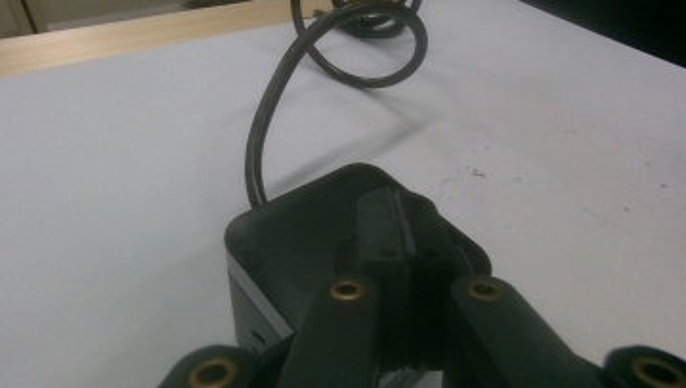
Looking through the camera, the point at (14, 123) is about 8.7 in away.
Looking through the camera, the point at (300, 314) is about 3.5 in away.
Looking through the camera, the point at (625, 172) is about 10.3 in away.
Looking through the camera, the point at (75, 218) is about 7.1 in away.
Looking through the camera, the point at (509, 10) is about 17.9 in away.
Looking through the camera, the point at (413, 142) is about 10.0 in away.
